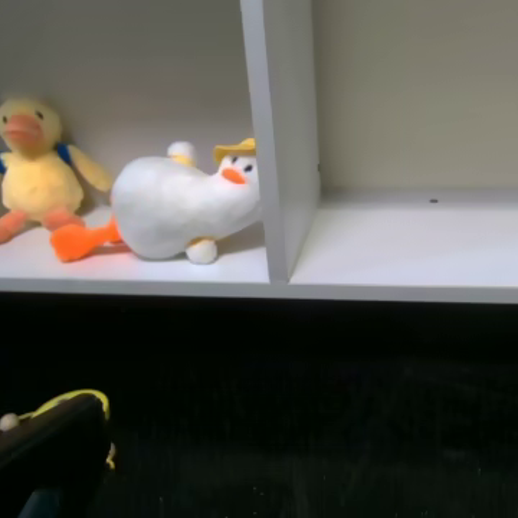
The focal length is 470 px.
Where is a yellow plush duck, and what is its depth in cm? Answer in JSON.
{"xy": [41, 187], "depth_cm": 41.5}
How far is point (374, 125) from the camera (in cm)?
46.3
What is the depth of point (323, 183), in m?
0.491
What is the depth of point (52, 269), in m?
0.354
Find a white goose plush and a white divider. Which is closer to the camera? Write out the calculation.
White goose plush: pixel (182, 207), depth: about 33.1 cm
White divider: pixel (281, 170), depth: about 30.0 cm
Comparison: 30.0 < 33.1
Closer: white divider
